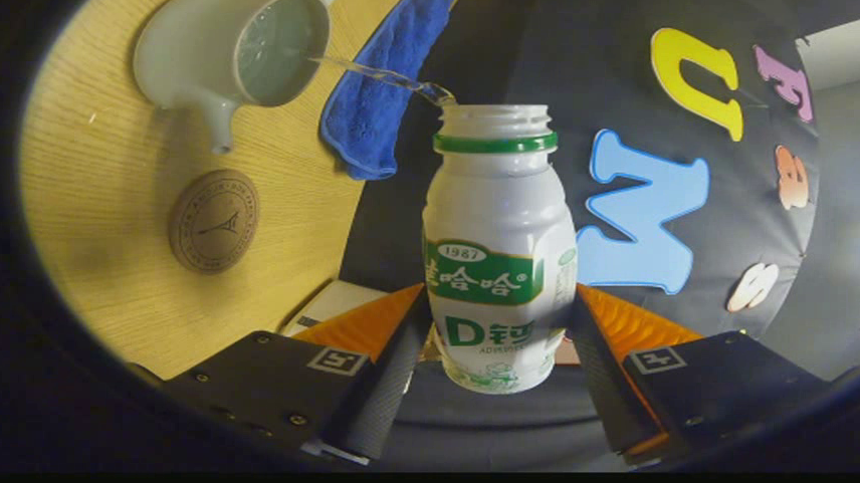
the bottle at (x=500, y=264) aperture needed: 53 millimetres.
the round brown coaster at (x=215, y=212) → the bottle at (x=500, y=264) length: 217 millimetres.
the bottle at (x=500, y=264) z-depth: 102 millimetres.
